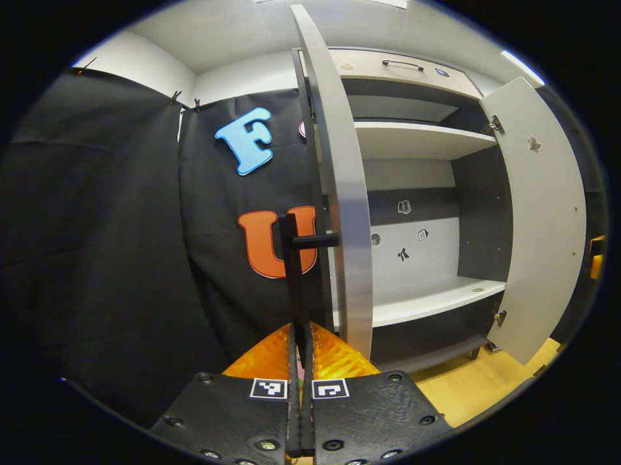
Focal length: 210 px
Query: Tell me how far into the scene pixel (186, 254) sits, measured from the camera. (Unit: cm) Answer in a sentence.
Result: The depth is 74.2 centimetres.
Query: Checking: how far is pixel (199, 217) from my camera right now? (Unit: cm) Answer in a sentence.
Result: The depth is 74.1 centimetres.
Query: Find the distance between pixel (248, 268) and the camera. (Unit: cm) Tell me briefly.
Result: Roughly 76.4 centimetres from the viewpoint.
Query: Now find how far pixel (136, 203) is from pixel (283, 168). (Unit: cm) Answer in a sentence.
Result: That's roughly 56.5 centimetres.
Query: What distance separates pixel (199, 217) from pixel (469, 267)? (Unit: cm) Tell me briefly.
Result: Straight line: 99.9 centimetres.
